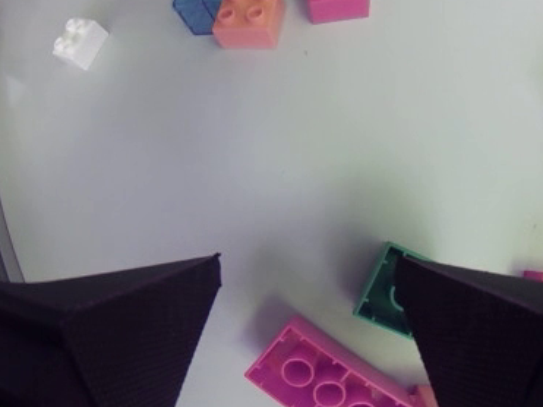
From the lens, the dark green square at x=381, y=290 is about 0.123 meters away.
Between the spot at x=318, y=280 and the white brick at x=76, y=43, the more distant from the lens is the white brick at x=76, y=43.
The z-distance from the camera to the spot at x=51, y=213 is 0.188 meters.
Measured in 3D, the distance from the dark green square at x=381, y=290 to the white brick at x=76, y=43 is 0.233 meters.
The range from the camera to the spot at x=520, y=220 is 0.124 meters.
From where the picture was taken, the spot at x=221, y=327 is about 0.152 meters away.
